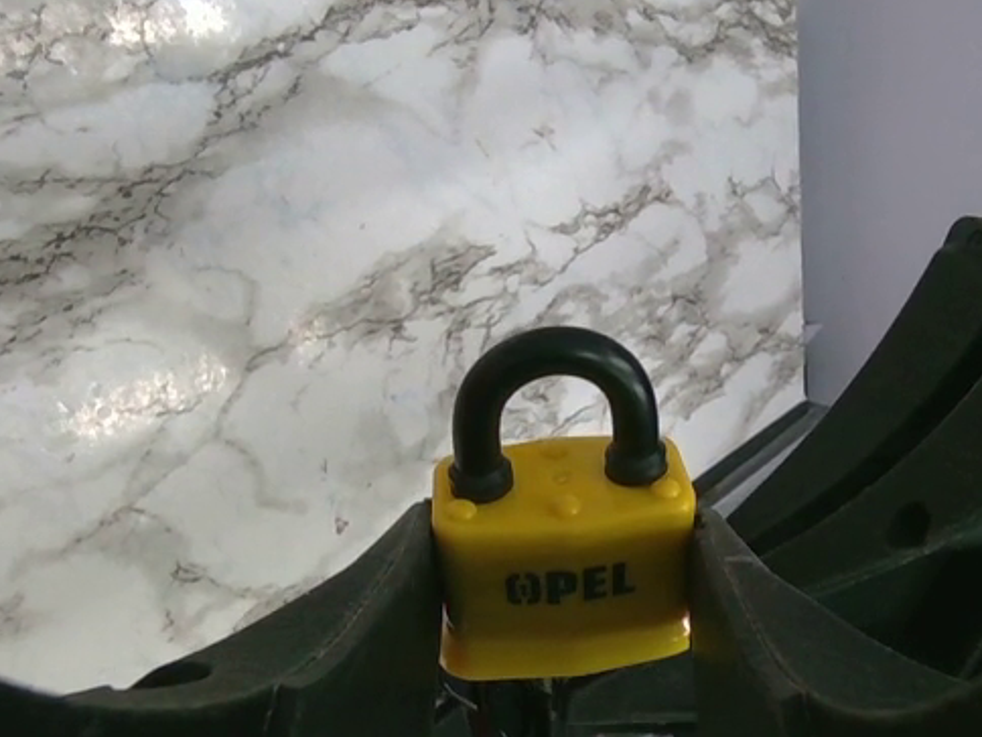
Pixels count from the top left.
* **the padlock span across:** 1.7 inches
* **the black shackle camera range:** 4.7 inches
